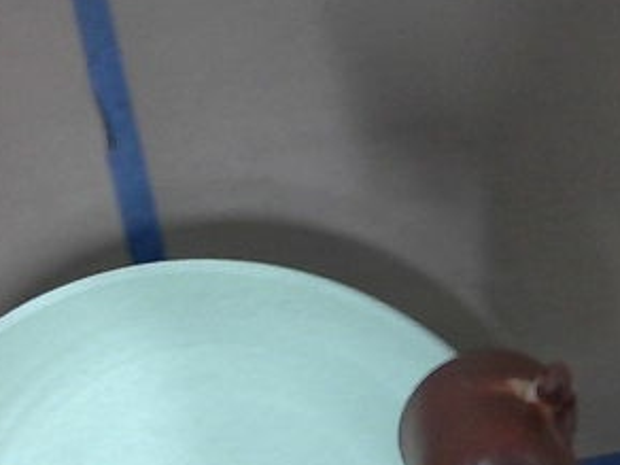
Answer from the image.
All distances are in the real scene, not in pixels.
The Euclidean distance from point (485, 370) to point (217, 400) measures 6.0 inches.
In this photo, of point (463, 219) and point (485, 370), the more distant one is point (463, 219).
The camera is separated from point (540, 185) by 10.6 inches.
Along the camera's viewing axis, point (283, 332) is 10.9 inches out.
